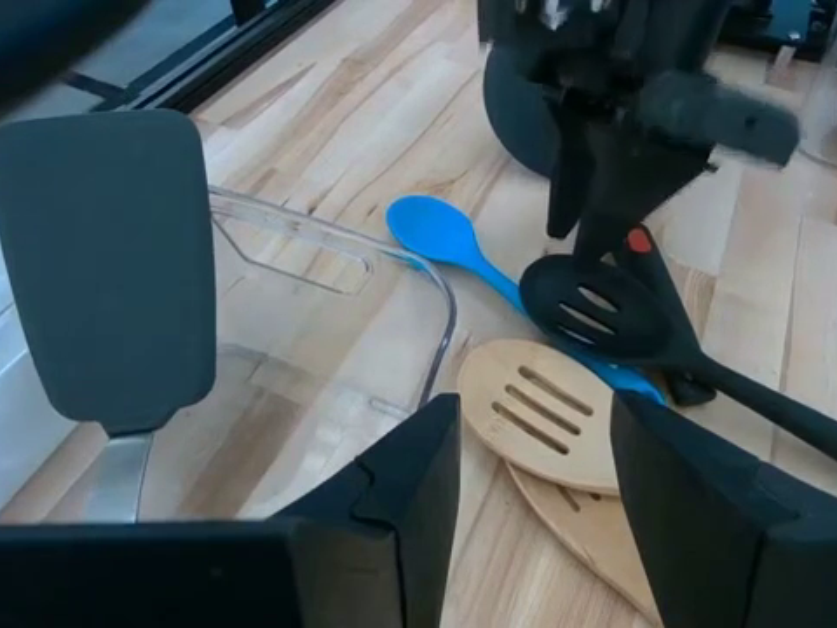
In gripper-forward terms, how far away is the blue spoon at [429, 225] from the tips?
24.8 cm
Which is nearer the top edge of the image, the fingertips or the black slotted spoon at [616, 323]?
the black slotted spoon at [616, 323]
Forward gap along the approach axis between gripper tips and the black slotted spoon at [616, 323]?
17.4 cm
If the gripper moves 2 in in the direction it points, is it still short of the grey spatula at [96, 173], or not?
yes
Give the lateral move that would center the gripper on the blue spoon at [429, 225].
4.8 cm to the left
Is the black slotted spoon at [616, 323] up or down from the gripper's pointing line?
down
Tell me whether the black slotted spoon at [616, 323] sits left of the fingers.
no
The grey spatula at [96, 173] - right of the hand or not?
no
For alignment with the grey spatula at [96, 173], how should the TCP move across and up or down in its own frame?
16.1 cm to the left / 3.5 cm up
